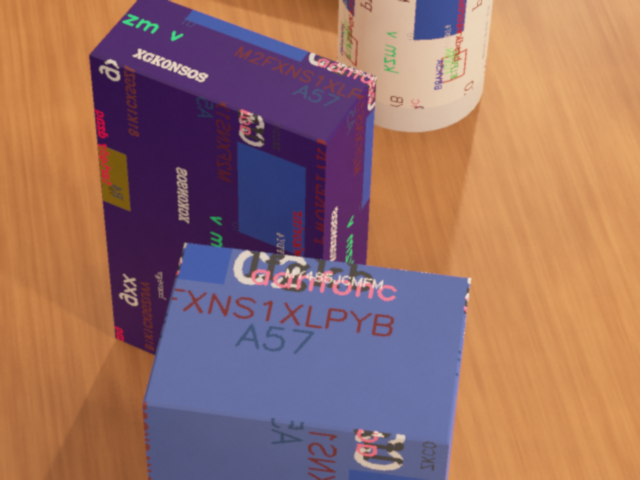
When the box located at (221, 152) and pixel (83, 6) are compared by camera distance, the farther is pixel (83, 6).
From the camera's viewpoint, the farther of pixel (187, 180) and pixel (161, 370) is pixel (187, 180).
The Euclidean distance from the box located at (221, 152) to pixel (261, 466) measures 15 cm.
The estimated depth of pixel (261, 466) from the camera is 59 cm.
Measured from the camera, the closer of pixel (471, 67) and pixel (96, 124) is pixel (96, 124).
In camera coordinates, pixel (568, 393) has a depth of 80 cm.
